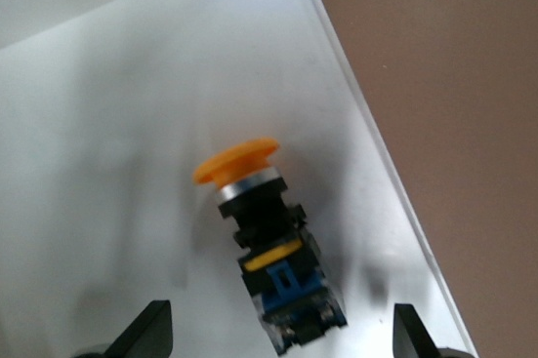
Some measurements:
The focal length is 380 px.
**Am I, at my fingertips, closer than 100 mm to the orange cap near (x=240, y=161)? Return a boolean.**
True

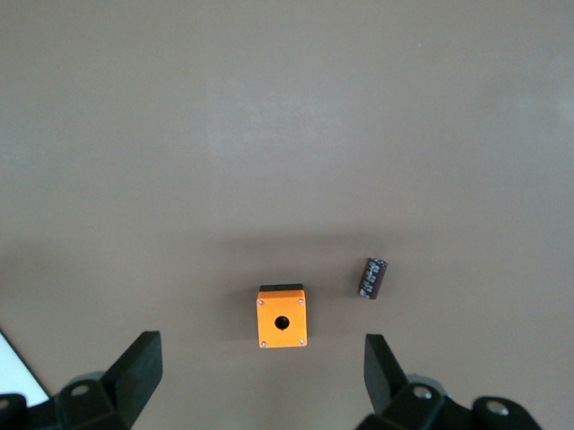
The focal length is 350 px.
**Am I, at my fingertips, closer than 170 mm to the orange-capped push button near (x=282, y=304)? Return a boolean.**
False

